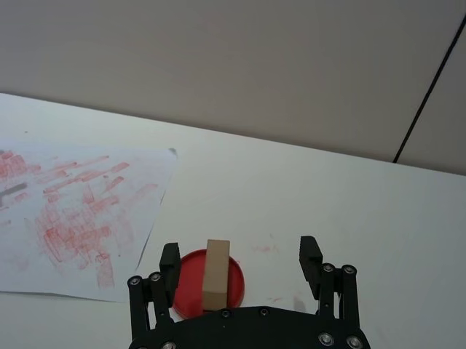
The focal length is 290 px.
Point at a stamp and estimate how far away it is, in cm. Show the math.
Position in the image: (217, 275)
Opposite edges: (204, 274), (228, 276)
Size in pixels = √((228 - 204)² + (276 - 274)²) = 24 px
Actual size ≈ 1.9 cm
Depth = focal length × actual size / size in pixels = 290 × 1.9 / 24 = 23.0 cm
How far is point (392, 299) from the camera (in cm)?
26.4
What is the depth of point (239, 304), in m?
0.25
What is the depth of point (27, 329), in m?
0.22
